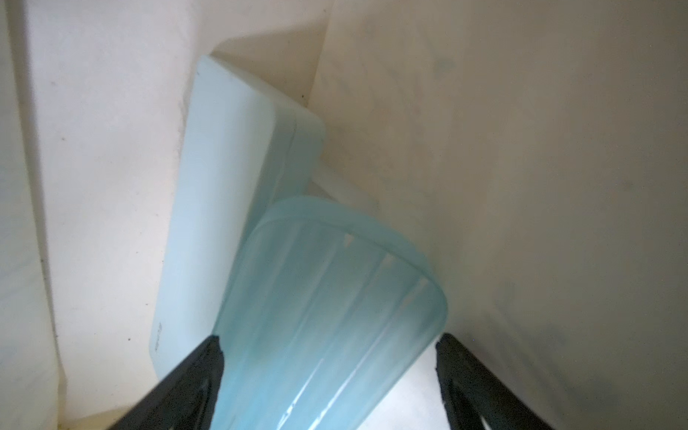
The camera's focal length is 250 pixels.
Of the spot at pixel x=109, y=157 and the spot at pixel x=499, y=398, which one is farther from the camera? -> the spot at pixel x=109, y=157
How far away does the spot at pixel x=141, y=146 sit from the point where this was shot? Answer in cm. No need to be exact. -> 12 cm
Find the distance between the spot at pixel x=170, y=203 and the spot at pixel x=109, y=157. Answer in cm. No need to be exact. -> 3 cm
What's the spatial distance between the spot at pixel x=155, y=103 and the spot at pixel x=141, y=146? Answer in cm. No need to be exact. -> 2 cm
